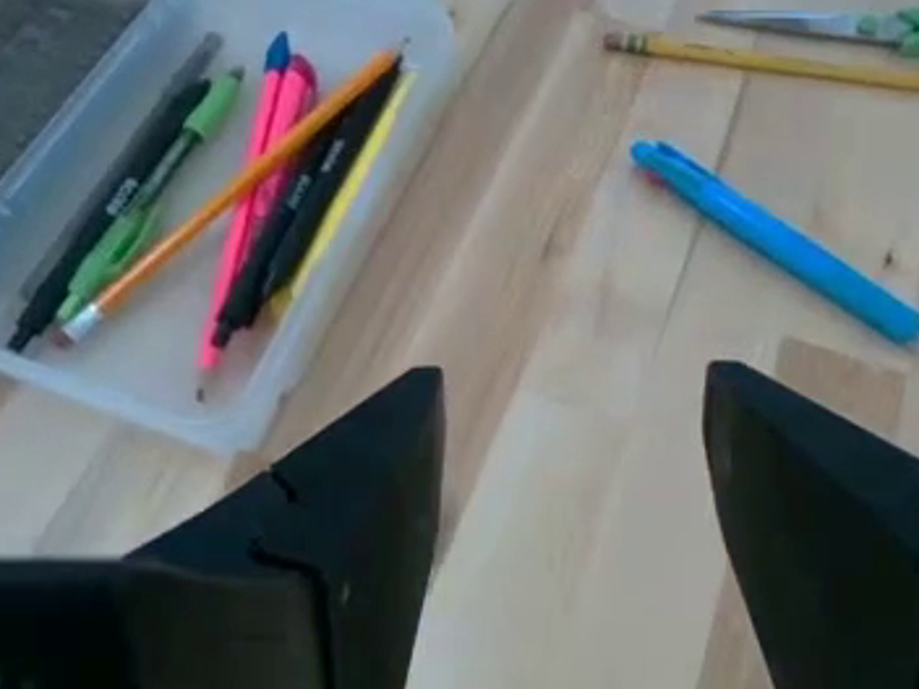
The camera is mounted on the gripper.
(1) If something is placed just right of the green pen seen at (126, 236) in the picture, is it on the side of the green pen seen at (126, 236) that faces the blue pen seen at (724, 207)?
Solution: Yes.
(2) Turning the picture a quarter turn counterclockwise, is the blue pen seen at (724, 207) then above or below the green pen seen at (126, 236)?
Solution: Above.
